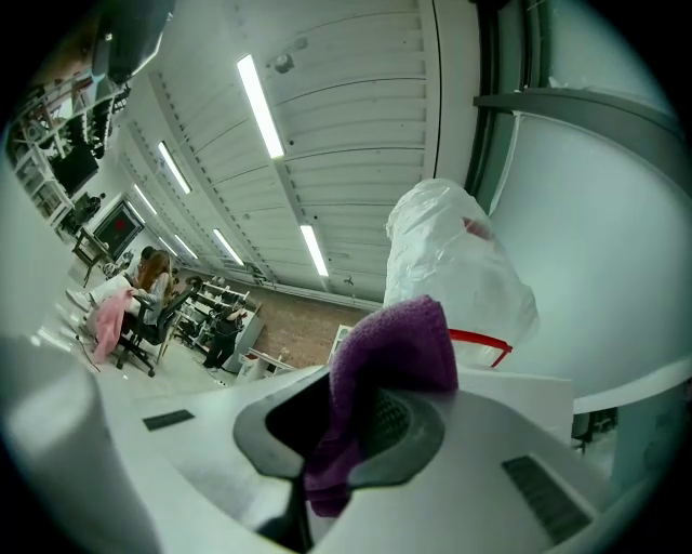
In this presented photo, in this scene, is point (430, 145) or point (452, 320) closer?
point (452, 320)

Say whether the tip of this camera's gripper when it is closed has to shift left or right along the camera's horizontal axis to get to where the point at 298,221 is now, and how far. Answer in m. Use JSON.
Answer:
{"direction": "left", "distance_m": 0.756}

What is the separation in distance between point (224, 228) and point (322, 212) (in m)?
2.45

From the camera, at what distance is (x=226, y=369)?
2.76 m

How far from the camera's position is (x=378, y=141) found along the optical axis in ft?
4.55

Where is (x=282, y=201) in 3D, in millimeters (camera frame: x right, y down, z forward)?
(-1026, -1302, 2359)

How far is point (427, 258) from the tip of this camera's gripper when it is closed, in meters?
0.21

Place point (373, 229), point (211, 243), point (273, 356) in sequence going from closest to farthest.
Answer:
1. point (373, 229)
2. point (273, 356)
3. point (211, 243)

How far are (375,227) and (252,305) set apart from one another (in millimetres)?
3625

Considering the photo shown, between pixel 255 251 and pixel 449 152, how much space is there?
413.3cm

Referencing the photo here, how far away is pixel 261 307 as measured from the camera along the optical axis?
4.14 m

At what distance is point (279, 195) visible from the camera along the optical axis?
2.26 metres

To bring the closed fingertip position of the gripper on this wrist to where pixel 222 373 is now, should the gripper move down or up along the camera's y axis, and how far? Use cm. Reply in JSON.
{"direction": "down", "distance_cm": 178.0}

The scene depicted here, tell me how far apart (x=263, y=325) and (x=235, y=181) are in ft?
10.54

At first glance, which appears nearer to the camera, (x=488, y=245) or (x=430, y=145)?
(x=488, y=245)

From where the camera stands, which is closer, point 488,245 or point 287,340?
point 488,245

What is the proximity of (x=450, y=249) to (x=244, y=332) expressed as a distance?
400.2cm

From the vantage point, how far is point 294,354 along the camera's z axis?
3314 millimetres

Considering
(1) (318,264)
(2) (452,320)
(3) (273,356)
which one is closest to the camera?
(2) (452,320)

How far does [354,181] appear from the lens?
1853mm

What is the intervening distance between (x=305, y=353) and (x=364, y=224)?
281.1 cm

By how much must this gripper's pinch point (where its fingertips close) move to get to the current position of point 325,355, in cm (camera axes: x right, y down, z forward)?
(-43.1, 144.3, 312.5)

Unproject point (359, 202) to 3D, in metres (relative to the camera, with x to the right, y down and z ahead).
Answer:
(0.169, -1.096, 2.094)

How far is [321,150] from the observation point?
63.31 inches

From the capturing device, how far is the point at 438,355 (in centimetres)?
7.2

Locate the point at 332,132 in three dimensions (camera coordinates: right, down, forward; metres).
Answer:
(-0.159, -1.641, 1.409)

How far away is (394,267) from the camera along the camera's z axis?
0.31m
